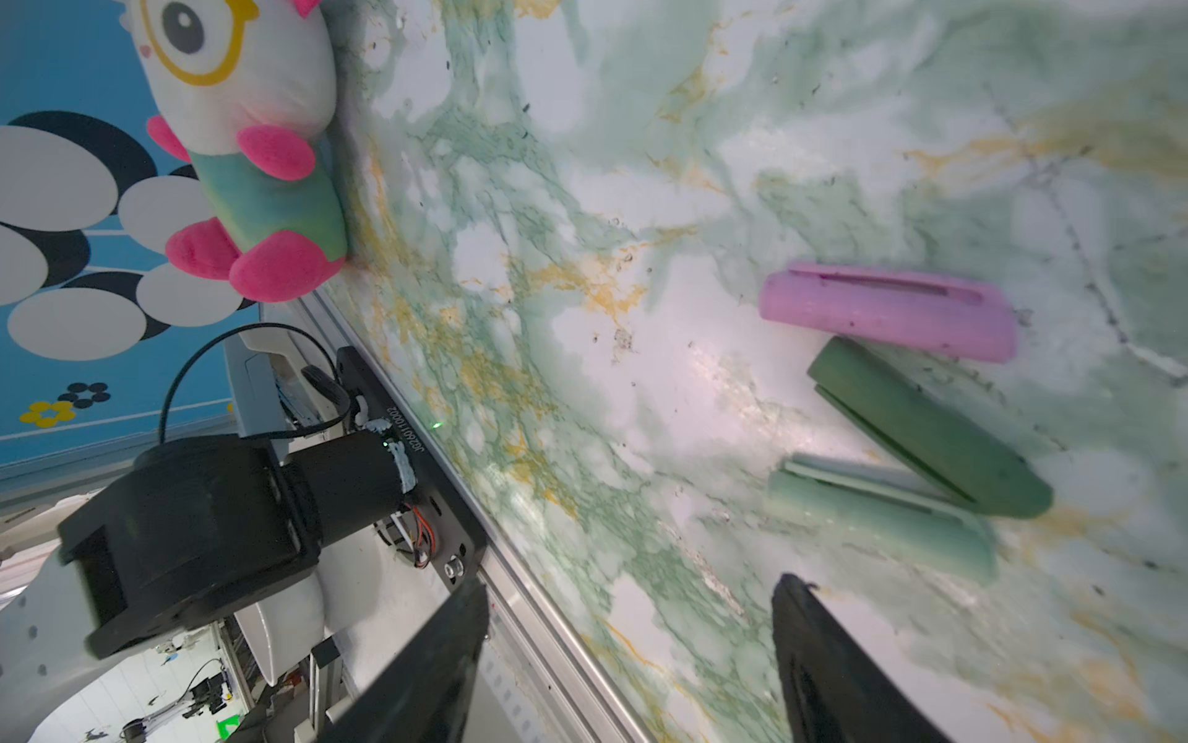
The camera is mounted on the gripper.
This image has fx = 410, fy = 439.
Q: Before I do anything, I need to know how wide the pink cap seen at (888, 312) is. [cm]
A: 1.8 cm
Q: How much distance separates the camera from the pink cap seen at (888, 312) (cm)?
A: 10.6 cm
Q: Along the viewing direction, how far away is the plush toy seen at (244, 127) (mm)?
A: 226 mm
